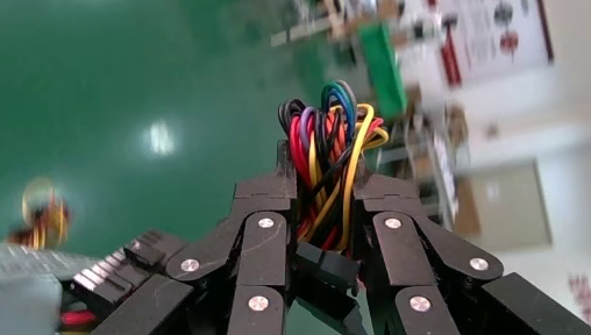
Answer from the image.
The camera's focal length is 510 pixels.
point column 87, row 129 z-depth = 205 centimeters
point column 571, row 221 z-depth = 663 centimeters
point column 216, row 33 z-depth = 337 centimeters
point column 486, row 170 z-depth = 665 centimeters
